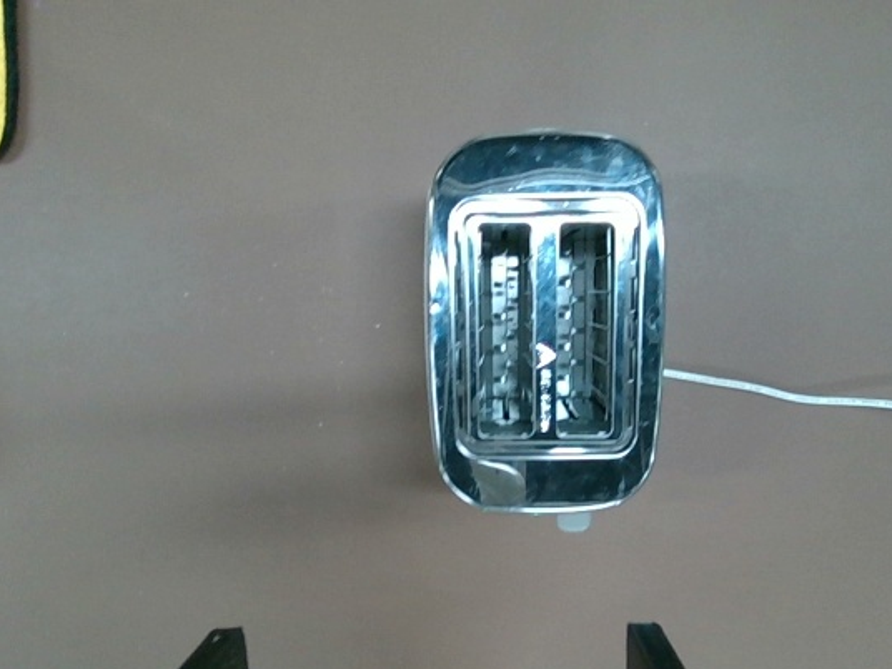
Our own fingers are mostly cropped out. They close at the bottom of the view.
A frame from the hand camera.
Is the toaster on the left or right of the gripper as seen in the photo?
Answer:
right
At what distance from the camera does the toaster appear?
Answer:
16.4 inches
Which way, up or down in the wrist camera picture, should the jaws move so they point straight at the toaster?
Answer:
up
